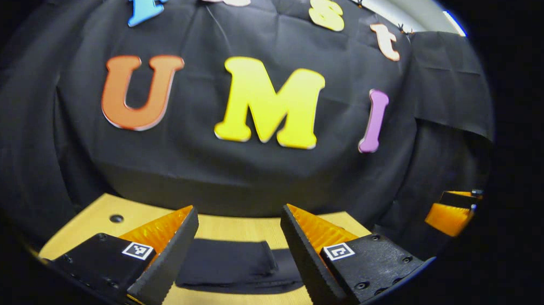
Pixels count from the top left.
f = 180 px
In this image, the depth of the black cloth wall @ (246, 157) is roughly 54.5 centimetres.
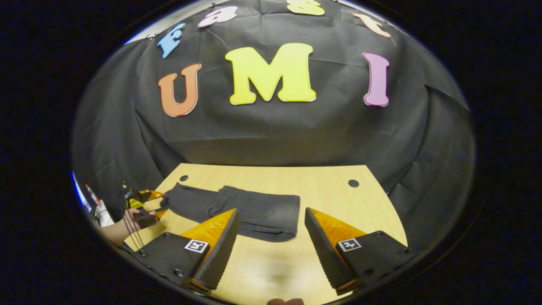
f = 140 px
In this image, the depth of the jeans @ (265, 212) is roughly 43.1 centimetres.
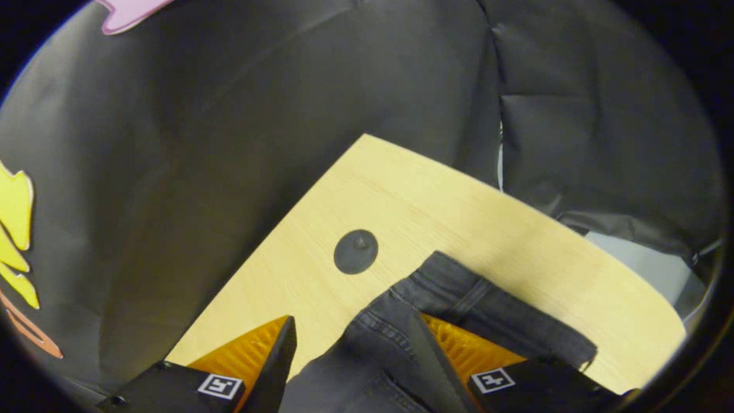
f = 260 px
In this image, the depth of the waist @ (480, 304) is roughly 20.4 centimetres.
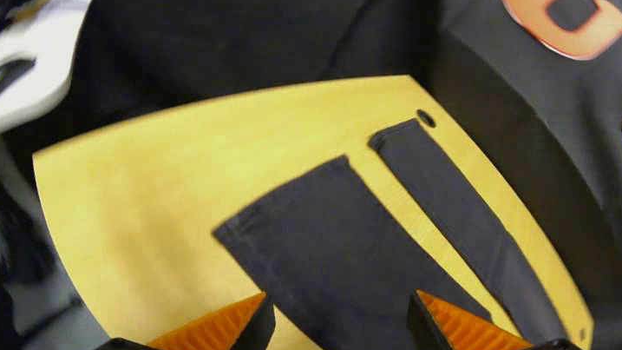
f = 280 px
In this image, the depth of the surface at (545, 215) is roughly 52.6 centimetres.
